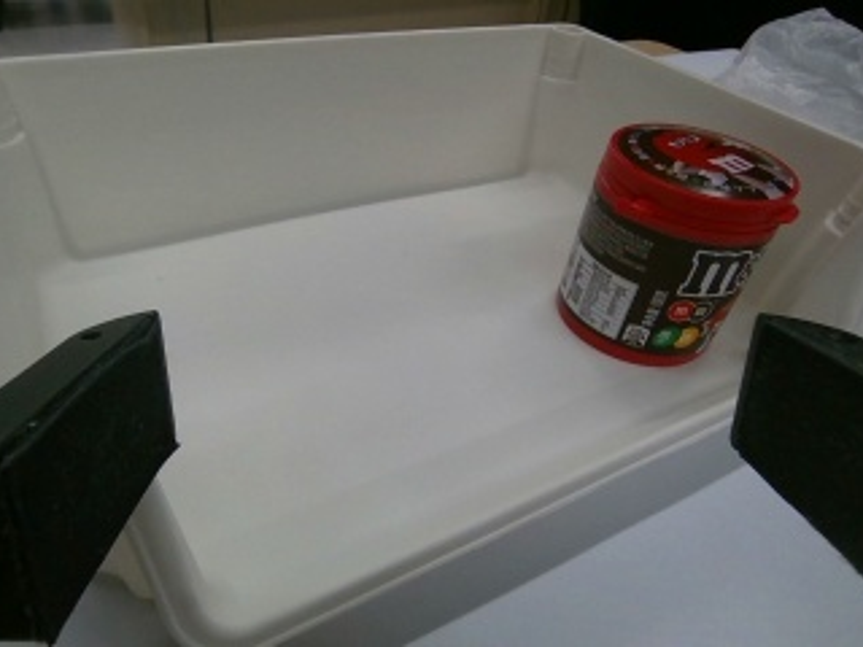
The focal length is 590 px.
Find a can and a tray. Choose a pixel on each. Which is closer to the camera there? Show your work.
Can: at (675, 243), depth ≈ 19.6 cm
Tray: at (265, 133), depth ≈ 26.8 cm
Compare the depths: 19.6 < 26.8
Closer to the camera: can
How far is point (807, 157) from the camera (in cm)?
22.6
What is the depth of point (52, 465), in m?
0.06
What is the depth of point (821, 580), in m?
0.17
